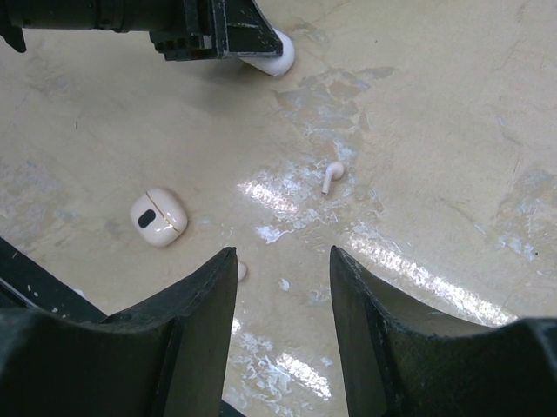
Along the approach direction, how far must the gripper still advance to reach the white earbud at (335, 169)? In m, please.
around 0.139 m
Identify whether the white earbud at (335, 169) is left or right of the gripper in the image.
right
